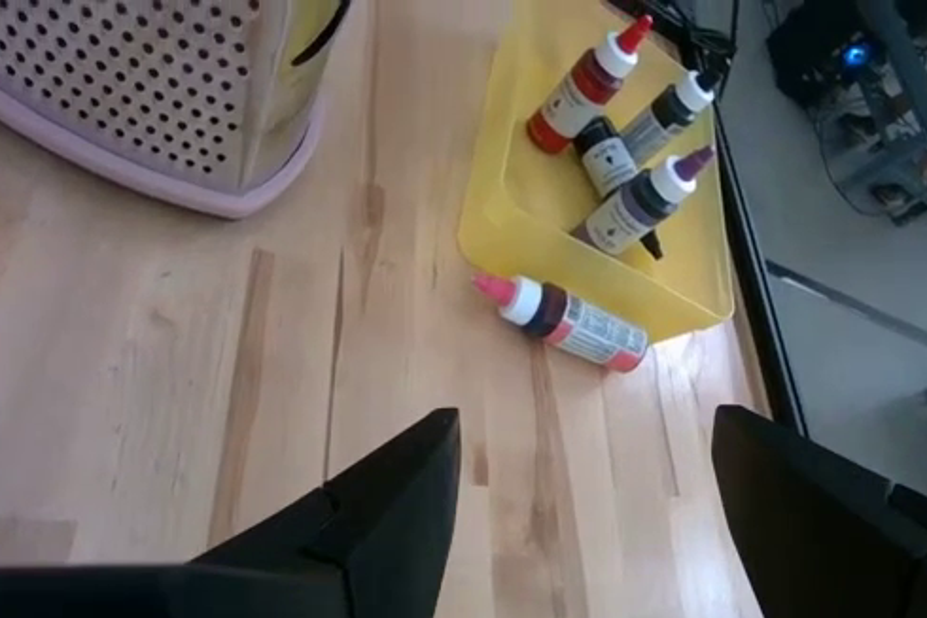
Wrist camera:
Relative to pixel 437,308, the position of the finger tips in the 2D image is lower.
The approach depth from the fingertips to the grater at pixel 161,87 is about 0.164 m.
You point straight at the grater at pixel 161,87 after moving 0.161 m left and 0.062 m up.
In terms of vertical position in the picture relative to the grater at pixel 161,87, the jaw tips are further down.
